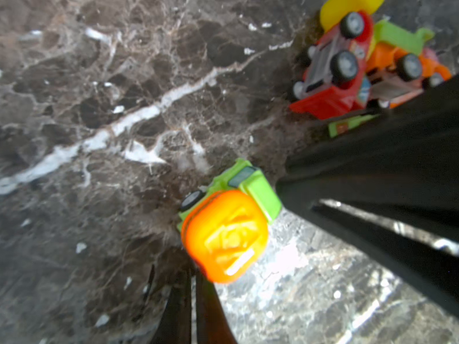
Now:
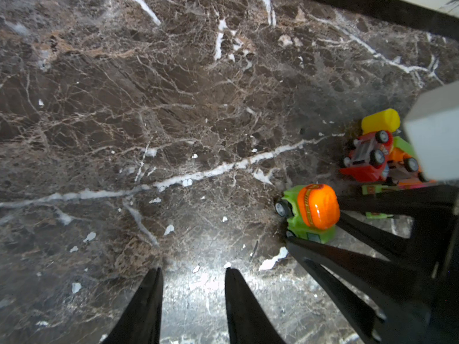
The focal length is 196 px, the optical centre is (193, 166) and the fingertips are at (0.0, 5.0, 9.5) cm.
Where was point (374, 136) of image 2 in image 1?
[339, 29]
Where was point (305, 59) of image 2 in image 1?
out of view
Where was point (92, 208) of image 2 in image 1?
out of view
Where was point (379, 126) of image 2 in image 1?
[348, 7]
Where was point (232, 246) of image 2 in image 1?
[105, 288]
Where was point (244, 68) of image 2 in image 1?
out of view
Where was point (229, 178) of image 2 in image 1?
[75, 173]
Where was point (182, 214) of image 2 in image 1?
out of view
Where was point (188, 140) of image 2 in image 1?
out of view
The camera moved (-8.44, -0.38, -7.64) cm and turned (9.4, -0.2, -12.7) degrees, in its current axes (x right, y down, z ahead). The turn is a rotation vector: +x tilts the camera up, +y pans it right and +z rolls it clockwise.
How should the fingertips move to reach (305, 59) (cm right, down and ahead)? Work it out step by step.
Same point in image 1: out of view, so can't triangulate
Estimated depth: about 19.9 cm
Right of the camera: about 11.4 cm
Down from the camera: about -10.2 cm
From the fingertips = (right, down, depth) - fingertips = (11.4, -10.2, 19.9) - (0.0, 5.0, 9.5) = (11.4, -15.2, 10.4) cm
Would the fingertips close on that exact spot? no
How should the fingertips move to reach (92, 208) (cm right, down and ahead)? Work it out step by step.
Same point in image 1: out of view, so can't triangulate
Estimated depth: about 13.7 cm
Right of the camera: about -7.1 cm
Down from the camera: about 2.7 cm
From the fingertips = (right, down, depth) - fingertips = (-7.1, 2.7, 13.7) - (0.0, 5.0, 9.5) = (-7.1, -2.3, 4.2) cm
Would the fingertips close on that exact spot? no
